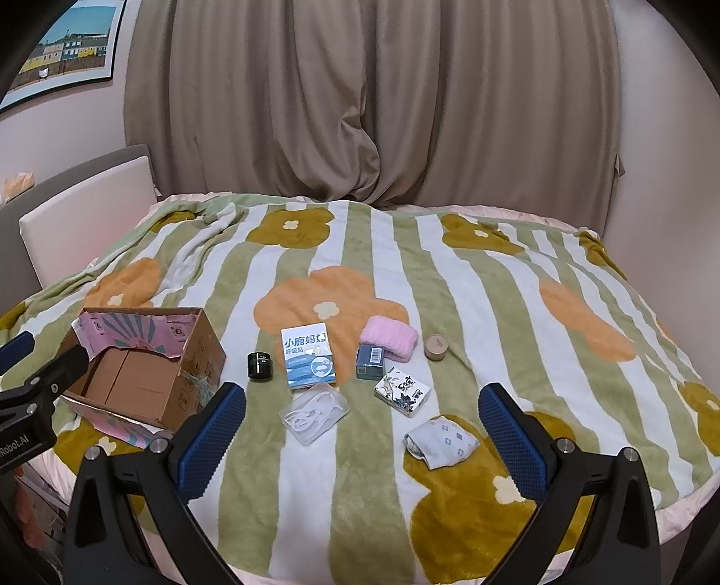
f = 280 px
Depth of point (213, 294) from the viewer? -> 528 millimeters.
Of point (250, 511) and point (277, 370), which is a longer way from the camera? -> Point (277, 370).
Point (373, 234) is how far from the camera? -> 728 millimeters.
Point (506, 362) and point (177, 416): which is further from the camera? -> Point (506, 362).
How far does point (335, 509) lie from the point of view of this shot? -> 223 millimeters.
